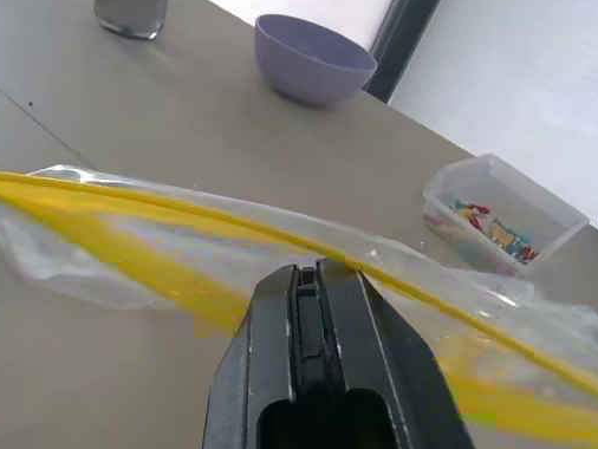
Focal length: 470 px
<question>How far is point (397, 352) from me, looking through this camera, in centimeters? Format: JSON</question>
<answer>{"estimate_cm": 6.6}</answer>
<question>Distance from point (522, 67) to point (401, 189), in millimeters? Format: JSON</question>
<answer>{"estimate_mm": 468}</answer>
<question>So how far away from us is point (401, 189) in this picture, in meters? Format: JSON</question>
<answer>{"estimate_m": 0.433}</answer>
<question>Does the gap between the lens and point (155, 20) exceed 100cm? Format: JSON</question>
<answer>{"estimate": false}</answer>
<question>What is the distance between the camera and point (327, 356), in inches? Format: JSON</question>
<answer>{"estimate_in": 2.6}</answer>
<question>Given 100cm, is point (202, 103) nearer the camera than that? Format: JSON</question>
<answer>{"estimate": true}</answer>
